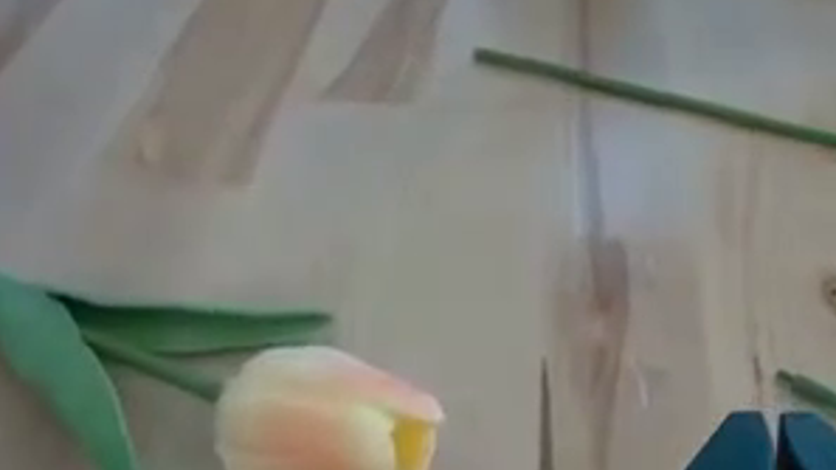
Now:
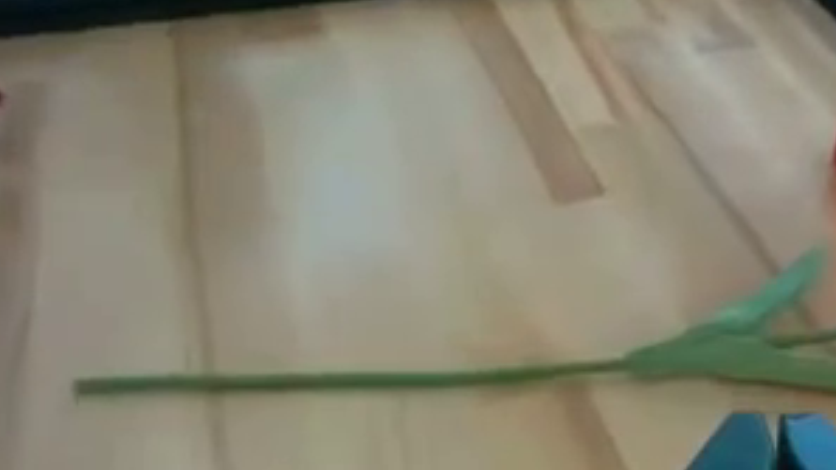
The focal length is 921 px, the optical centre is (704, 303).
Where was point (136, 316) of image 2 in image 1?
[531, 24]
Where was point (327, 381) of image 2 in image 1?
[688, 108]
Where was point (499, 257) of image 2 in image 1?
out of view
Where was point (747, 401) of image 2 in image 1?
out of view
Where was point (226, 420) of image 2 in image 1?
[596, 114]
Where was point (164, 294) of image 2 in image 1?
[556, 15]
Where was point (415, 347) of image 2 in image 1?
[769, 105]
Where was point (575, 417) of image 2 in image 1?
out of view
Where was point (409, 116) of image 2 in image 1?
out of view
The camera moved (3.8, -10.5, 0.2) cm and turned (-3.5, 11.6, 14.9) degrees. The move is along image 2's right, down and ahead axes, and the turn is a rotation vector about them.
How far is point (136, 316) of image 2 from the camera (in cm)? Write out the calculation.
Match in image 1: (531, 24)
Lens distortion: small
With the camera's turn undone = (531, 24) rotated by (3.5, -11.6, -14.9) degrees = (242, 24)
Parallax in y = 24 - 316 = -292 px
Pixels from centre = 24 - 303 = -279 px
Depth = (focal length * move down - pixels from centre * move ahead) / parallax = (921 * (-10.5) - (-279) * 0.2) / (-292) = (-9670.5 - (-55.8)) / (-292) = -9614.7 / (-292) = 32.9 cm
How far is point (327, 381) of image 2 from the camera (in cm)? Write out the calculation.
Match in image 1: (688, 108)
Lens distortion: small
With the camera's turn undone = (688, 108) rotated by (3.5, -11.6, -14.9) degrees = (438, 78)
Parallax in y = 78 - 381 = -303 px
Pixels from centre = 78 - 303 = -225 px
Depth = (focal length * move down - pixels from centre * move ahead) / parallax = (921 * (-10.5) - (-225) * 0.2) / (-303) = (-9670.5 - (-45)) / (-303) = -9625.5 / (-303) = 31.8 cm
